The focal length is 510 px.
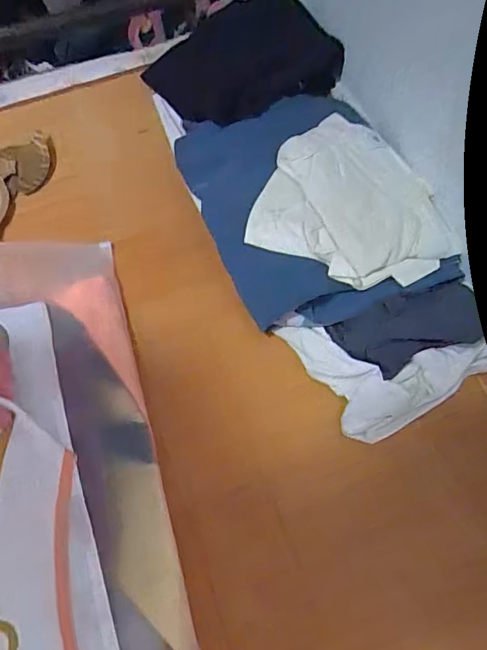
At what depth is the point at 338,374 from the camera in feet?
1.669

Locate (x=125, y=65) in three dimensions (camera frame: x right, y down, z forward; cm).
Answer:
(-16.0, -35.3, 69.3)

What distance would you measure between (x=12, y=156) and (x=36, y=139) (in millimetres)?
39

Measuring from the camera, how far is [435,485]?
1.580 feet

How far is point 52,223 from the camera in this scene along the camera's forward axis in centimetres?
60.6

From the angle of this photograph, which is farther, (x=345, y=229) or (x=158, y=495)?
(x=345, y=229)

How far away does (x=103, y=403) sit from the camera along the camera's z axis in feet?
1.540

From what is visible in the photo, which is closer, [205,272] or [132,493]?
[132,493]

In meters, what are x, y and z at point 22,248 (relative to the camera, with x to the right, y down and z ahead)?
(-0.225, -0.078, 0.520)

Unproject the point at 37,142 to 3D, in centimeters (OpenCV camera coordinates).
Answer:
(-26.1, -23.1, 64.6)

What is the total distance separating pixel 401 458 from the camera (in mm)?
488

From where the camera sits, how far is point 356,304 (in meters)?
0.505

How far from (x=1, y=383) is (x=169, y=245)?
253 millimetres

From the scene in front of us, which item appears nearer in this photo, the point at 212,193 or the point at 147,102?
the point at 212,193

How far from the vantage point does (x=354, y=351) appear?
506mm

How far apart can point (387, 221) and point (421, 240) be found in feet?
0.137

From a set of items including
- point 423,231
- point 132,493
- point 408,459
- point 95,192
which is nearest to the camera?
point 132,493

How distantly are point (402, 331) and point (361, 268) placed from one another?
7.4cm

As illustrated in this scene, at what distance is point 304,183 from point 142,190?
8.11 inches

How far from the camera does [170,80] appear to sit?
0.698 metres

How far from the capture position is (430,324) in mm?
501

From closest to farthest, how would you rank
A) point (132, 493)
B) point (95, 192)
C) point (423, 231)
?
point (132, 493)
point (423, 231)
point (95, 192)

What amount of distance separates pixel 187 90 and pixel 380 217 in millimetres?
352
